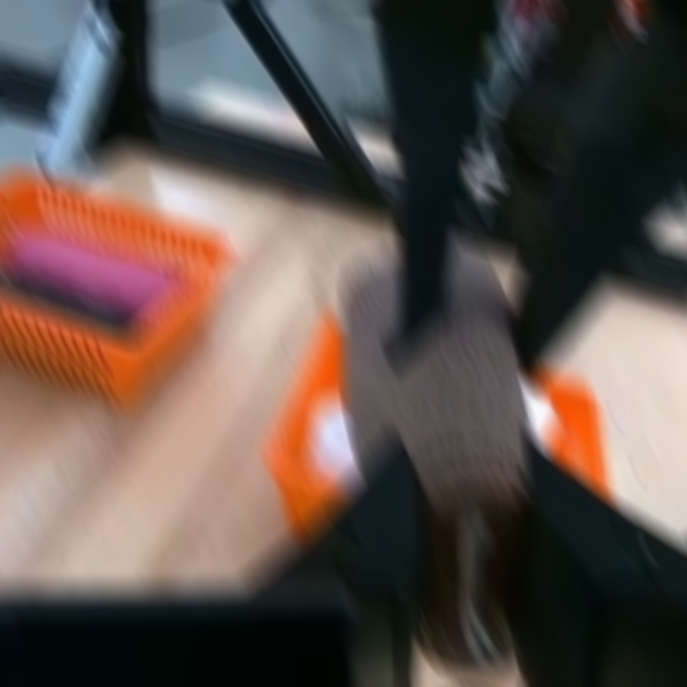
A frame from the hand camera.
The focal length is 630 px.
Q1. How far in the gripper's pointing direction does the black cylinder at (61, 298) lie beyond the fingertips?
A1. ~24.2cm

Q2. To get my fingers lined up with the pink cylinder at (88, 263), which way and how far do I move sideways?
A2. Left 18.9cm

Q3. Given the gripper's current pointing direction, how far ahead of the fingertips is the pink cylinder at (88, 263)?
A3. ~26.9cm

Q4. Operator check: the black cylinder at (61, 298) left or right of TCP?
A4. Left

